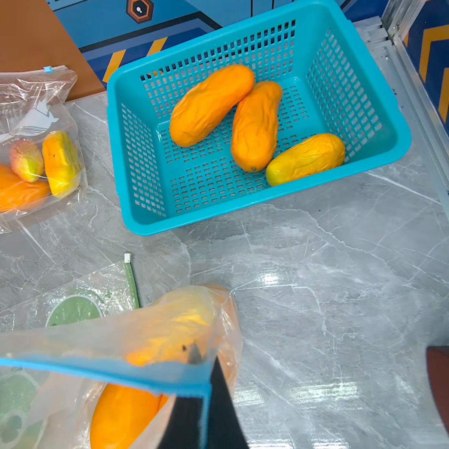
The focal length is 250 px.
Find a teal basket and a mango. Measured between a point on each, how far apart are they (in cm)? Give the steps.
Teal basket: pixel (302, 47), depth ~ 40.5 cm
Mango: pixel (25, 155), depth ~ 42.5 cm
Offset across the image ~ 48.6 cm
Depth offset = 42.5 - 40.5 = 2.0 cm
Total distance = sqrt(offset across the image**2 + depth offset**2) = sqrt(48.6**2 + 2.0**2) = 48.6 cm
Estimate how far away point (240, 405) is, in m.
0.331
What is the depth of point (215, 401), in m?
0.069
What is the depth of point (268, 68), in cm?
42.8
